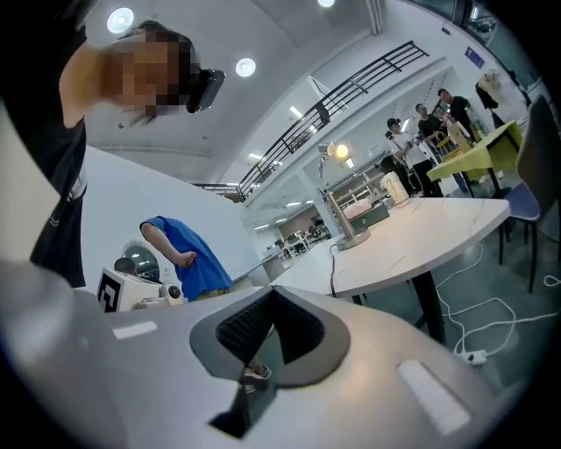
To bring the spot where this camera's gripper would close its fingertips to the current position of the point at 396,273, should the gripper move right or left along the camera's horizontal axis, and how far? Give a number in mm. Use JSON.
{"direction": "right", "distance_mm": 196}

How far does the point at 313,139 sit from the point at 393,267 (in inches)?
138.87

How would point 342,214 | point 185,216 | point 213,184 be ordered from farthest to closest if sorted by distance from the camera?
point 213,184 > point 185,216 > point 342,214

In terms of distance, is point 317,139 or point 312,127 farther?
point 312,127

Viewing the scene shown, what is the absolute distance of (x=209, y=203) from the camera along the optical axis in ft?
7.10

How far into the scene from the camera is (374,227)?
515 millimetres

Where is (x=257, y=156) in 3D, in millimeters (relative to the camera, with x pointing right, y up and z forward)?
(-1004, 3455, 6543)

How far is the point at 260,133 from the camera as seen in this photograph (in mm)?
5235

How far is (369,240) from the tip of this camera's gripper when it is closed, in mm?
437

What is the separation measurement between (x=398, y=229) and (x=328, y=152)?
0.40 meters

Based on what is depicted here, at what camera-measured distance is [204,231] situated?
6.107 ft

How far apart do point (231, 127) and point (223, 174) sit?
8.051 feet

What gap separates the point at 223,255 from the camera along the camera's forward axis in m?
1.91

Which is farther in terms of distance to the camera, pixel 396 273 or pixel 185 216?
pixel 185 216

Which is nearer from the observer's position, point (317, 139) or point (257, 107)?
point (317, 139)

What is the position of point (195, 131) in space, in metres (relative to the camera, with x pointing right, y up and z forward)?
(-3.082, 3.462, 4.065)

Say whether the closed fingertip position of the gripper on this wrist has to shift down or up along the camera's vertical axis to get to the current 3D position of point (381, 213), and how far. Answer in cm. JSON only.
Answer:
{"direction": "up", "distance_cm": 9.4}

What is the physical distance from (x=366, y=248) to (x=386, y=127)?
4.64 m

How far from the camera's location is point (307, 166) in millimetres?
3328

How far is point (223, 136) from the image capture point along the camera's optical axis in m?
4.76

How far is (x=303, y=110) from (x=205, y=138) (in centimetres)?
433.8

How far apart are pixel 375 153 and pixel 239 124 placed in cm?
464.3

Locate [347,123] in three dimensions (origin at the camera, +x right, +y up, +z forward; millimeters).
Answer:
(1629, 2268, 2418)

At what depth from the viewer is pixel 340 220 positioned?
519 mm

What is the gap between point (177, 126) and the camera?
3491 mm

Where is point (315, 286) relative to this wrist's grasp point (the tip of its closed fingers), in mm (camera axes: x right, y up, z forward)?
(102, -104, 193)

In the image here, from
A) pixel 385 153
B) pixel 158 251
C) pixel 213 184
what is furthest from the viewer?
pixel 213 184
